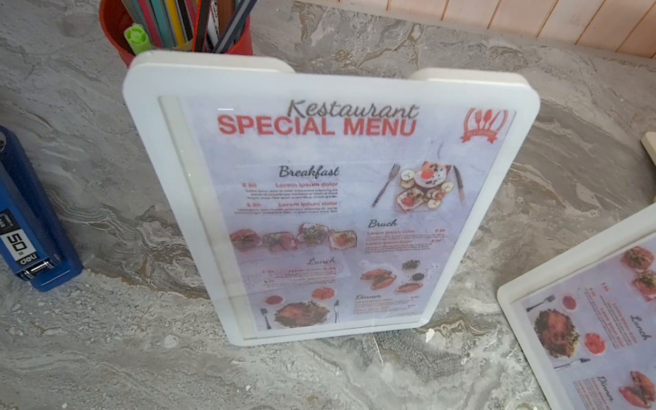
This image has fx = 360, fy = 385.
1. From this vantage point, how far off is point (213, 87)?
The depth is 5.7 in.
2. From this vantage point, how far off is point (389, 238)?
The depth is 8.4 in.
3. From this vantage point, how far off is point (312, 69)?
The depth is 16.7 in.
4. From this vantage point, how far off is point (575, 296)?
The depth is 10.1 in.
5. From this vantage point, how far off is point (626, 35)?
The depth is 19.0 in.
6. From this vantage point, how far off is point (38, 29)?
The depth is 16.7 in.
